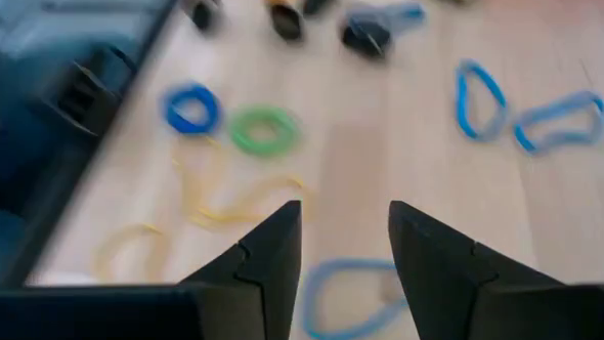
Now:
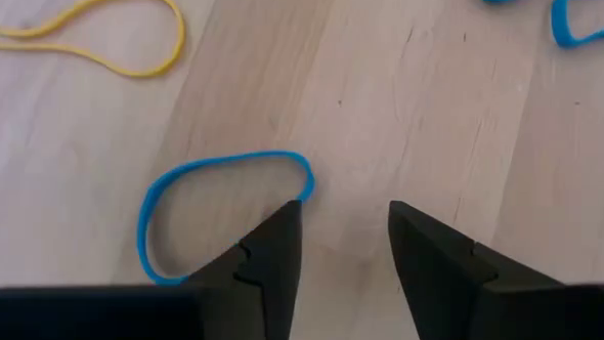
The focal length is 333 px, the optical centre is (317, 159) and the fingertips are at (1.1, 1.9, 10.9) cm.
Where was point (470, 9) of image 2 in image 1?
[466, 145]
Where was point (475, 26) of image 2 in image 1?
[473, 154]
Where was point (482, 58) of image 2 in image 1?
[484, 171]
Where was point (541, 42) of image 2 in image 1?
[518, 155]
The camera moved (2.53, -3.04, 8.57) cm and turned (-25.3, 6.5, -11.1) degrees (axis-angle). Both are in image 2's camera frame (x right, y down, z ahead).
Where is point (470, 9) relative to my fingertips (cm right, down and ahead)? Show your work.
Match in image 1: (466, 145)
Lens distortion: small
Corrected for the turn = (466, 145) rotated by (25.3, -6.5, 11.1) degrees = (450, 19)
Shift in x = 450 - 470 = -20 px
Pixels from centre = 450 - 317 = 133 px
Depth = (focal length * move right - pixels from centre * move ahead) / shift = (333 * 2.53 - 133 * 8.57) / (-20) = (842.49 - 1139.81) / (-20) = -297.32 / (-20) = 14.9 cm
Right of the camera = (x - centre x) * depth / focal length = (470 - 317) * 14.9 / 333 = 6.8 cm
Down from the camera = (y - centre y) * depth / focal length = (9 - 159) * 14.9 / 333 = -6.7 cm
From the fingertips = (right, down, depth) - fingertips = (6.8, -6.7, 14.9) - (1.1, 1.9, 10.9) = (5.7, -8.6, 4.0) cm
If I closed now, would that point be between the fingertips? no
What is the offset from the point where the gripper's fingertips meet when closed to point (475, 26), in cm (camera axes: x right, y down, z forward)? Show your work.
Match in image 1: (473, 154)
Lens distortion: small
Corrected for the turn = (473, 154) rotated by (25.3, -6.5, 11.1) degrees = (453, 30)
Shift in x = 453 - 475 = -22 px
Pixels from centre = 453 - 317 = 136 px
Depth = (focal length * move right - pixels from centre * move ahead) / shift = (333 * 2.53 - 136 * 8.57) / (-22) = (842.49 - 1165.52) / (-22) = -323.03 / (-22) = 14.7 cm
Right of the camera = (x - centre x) * depth / focal length = (475 - 317) * 14.7 / 333 = 7.0 cm
Down from the camera = (y - centre y) * depth / focal length = (26 - 159) * 14.7 / 333 = -5.9 cm
From the fingertips = (right, down, depth) - fingertips = (7.0, -5.9, 14.7) - (1.1, 1.9, 10.9) = (5.9, -7.8, 3.8) cm
If I closed now, would that point be between the fingertips? no
